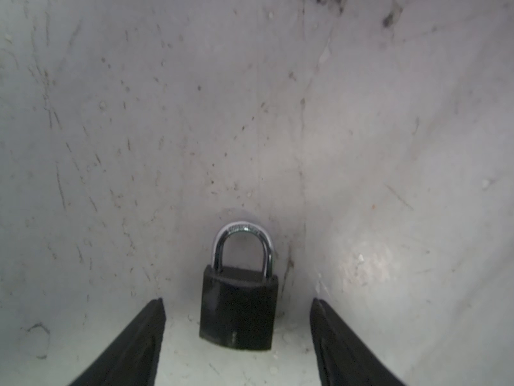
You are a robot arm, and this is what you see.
What planar nudge makes the fingers point straight at the shackle in centimetres?
left by 0.1, up by 3.0
Please say distance from gripper finger tip until the padlock. Answer in centimetres. Just the number.
1.4
Would the gripper still be short of the shackle after advancing 4 cm in the direction it points?
no
